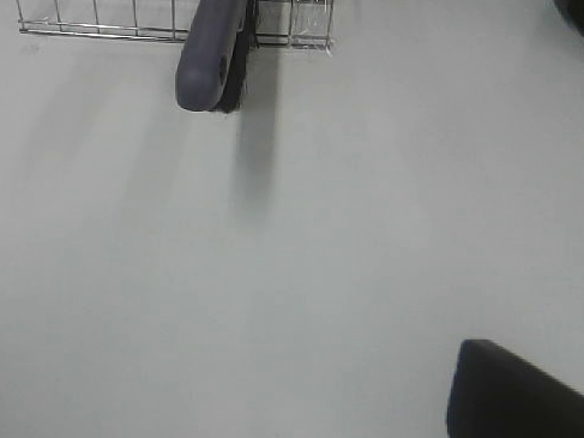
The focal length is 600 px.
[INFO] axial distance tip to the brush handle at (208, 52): 10.1 inches.
